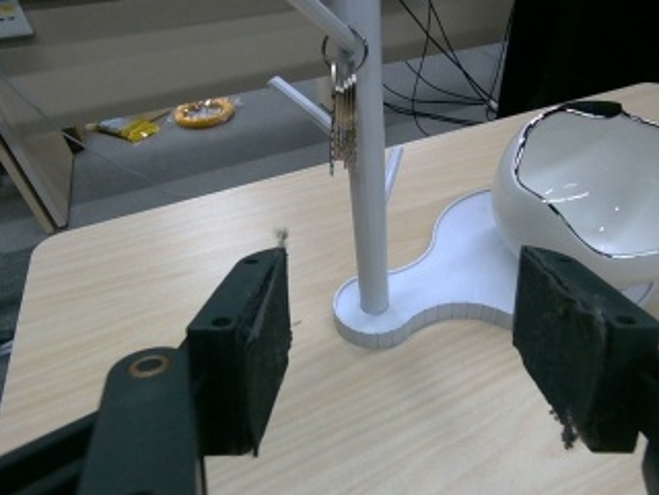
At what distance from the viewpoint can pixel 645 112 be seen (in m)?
0.53

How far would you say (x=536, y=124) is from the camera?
0.29 metres

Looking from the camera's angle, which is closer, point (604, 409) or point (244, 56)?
point (604, 409)

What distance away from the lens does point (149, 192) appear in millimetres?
1537

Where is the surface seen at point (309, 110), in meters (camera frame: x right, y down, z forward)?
(-0.010, -0.073, 0.241)

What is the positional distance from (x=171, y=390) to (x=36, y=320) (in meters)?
0.34

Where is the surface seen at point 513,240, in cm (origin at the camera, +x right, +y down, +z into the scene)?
(12.3, -0.5, 28.9)

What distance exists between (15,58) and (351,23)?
1.30 metres

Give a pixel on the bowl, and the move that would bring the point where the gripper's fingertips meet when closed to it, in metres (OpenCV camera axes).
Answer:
(608,190), offset (0.193, -0.051, 0.209)

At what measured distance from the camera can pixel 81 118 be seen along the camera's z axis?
129.1 cm

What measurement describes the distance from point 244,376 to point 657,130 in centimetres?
34.1

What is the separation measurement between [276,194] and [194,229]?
0.09 meters

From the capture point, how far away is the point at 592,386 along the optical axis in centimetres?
6.9

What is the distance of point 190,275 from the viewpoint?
37.0 centimetres

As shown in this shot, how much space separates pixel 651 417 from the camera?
0.06m

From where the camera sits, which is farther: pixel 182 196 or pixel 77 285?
pixel 182 196

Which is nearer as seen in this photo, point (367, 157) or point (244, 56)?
point (367, 157)

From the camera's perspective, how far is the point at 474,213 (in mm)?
375
